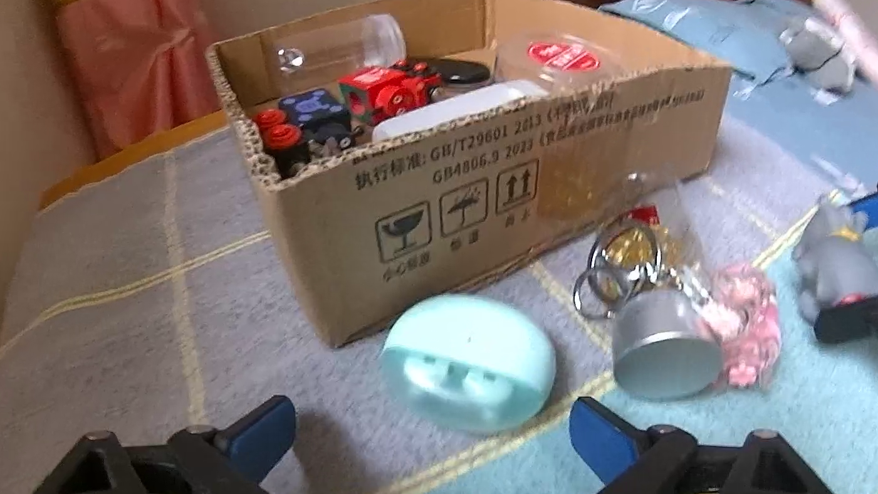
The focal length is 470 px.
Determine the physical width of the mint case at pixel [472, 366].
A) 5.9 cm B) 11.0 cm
A

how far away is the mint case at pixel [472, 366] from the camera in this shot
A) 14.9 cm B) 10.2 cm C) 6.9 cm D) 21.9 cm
A

